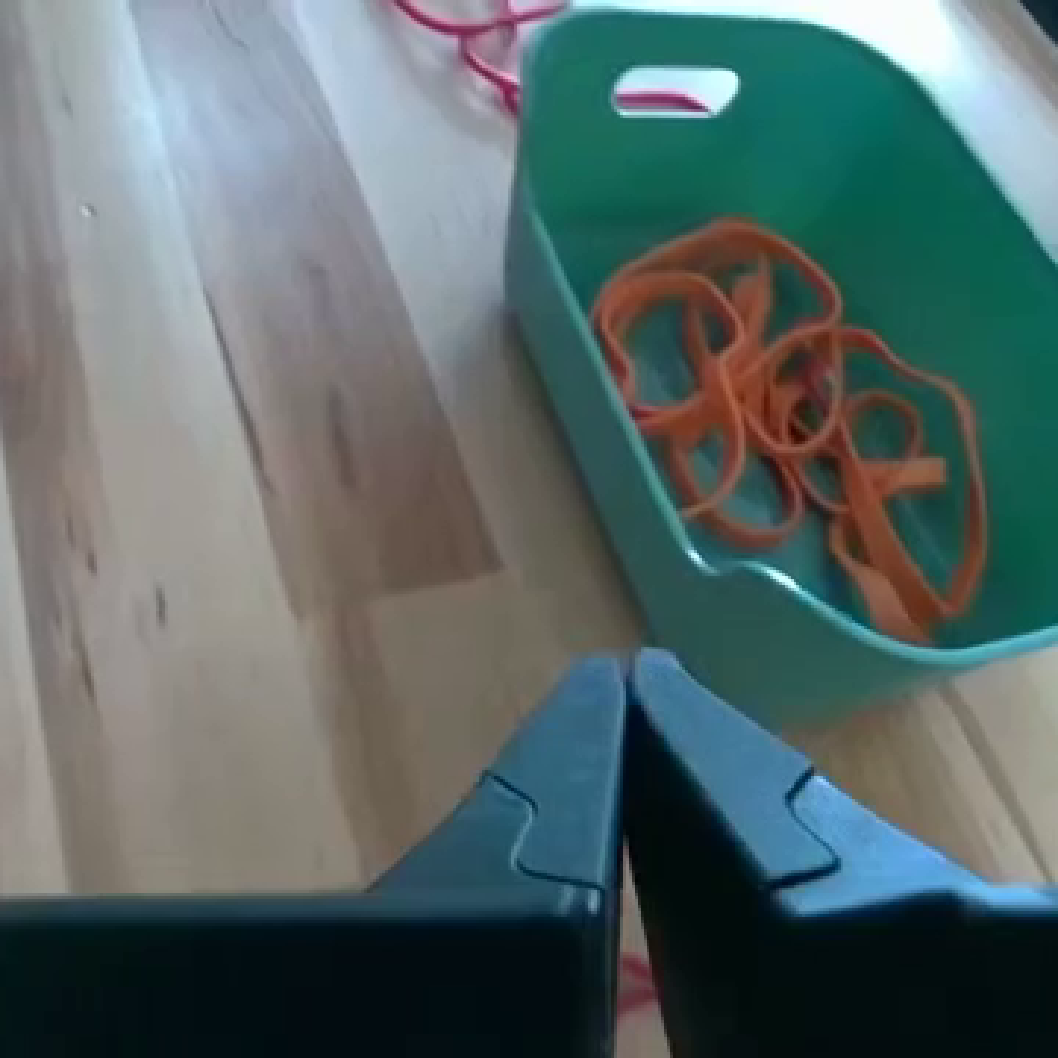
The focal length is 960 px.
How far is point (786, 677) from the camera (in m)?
0.159
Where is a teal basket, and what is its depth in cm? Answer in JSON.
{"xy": [833, 160], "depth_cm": 24.1}
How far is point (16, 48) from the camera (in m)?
0.232
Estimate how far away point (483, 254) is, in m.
0.241
